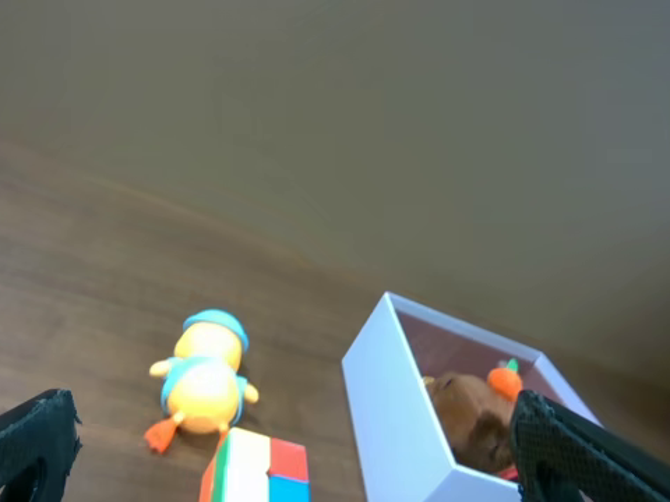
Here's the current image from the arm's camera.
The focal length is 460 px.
[request] If I poke the duck toy on its right side, will it slide toward the centre of the photo?
[reply] no
[request] To slide the duck toy away from the centre of the photo, which side of it should I push, right or left?
[reply] right
[request] If the photo were a map with north at the top, would the duck toy be south of the colour cube near 256,473?
[reply] no
